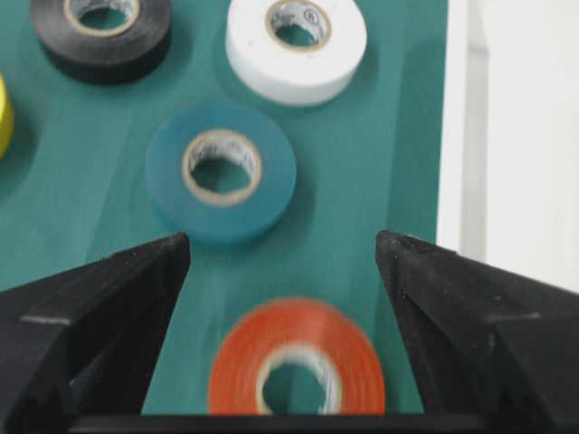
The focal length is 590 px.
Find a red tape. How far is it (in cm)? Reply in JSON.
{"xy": [236, 370], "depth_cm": 24.3}
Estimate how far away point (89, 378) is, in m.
0.111
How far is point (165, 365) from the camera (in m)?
0.257
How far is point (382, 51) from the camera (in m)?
0.344
